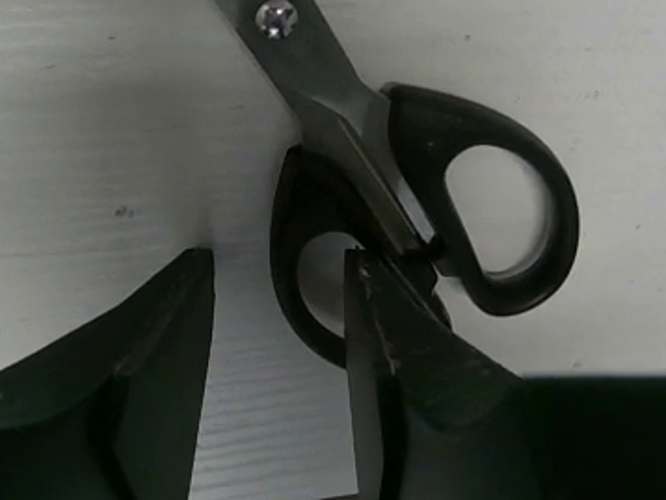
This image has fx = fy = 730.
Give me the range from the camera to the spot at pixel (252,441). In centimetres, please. 19.0
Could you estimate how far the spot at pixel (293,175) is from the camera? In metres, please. 0.138
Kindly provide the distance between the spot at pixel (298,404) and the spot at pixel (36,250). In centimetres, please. 7.6
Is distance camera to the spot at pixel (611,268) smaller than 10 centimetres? No
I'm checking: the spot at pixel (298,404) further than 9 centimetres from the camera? Yes
